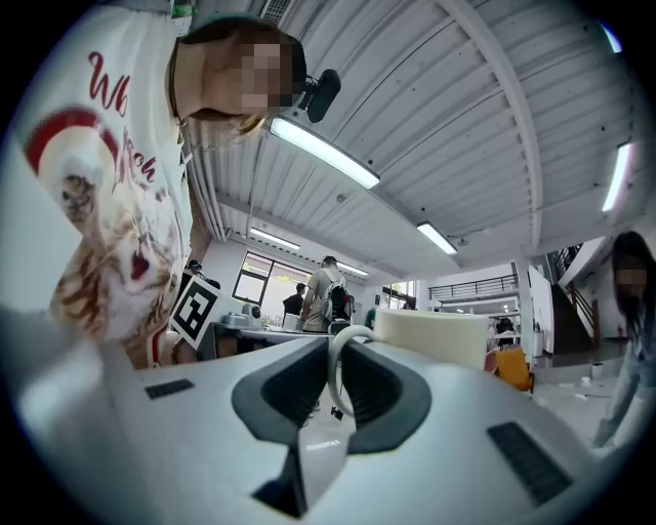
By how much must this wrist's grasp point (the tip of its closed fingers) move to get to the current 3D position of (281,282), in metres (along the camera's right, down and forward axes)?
(-1.754, 0.652, 4.959)

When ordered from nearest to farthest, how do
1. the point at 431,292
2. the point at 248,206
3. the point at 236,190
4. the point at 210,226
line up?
1. the point at 236,190
2. the point at 248,206
3. the point at 210,226
4. the point at 431,292

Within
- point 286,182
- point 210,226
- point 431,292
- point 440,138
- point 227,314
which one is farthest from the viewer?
point 431,292

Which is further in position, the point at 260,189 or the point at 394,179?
the point at 260,189

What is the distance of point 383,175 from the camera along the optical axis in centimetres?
184.7

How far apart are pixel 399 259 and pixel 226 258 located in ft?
16.802

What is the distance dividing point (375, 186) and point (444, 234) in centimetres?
178.9

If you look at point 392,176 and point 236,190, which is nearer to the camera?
point 392,176

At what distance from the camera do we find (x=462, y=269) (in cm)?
345.0

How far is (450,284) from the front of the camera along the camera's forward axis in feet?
17.943

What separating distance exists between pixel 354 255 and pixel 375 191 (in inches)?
90.31

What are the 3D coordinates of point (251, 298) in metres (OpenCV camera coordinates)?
(-2.635, 1.200, 4.593)

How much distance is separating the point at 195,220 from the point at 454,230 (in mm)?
5335

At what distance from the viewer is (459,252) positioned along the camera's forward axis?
309.9 cm

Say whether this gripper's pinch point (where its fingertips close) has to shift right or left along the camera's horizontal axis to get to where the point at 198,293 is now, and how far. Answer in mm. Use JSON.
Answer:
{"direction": "left", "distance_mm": 149}

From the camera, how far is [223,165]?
199.7 centimetres

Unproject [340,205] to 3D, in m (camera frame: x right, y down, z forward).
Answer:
(0.124, -0.963, 2.580)

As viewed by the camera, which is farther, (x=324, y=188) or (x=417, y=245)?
(x=417, y=245)

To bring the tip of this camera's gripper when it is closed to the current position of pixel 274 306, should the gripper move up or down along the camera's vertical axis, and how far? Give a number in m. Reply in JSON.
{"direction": "down", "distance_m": 1.405}

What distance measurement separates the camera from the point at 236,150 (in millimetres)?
1737

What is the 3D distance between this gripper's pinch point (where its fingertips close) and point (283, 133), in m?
1.691

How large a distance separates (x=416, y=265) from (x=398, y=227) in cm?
193.2

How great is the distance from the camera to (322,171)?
1976 mm

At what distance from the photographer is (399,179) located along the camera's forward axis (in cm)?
184.6

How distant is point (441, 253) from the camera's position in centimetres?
327.9

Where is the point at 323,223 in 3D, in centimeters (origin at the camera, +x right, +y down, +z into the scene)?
(-21.2, -80.2, 316.7)

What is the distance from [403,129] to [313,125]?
3.147 ft
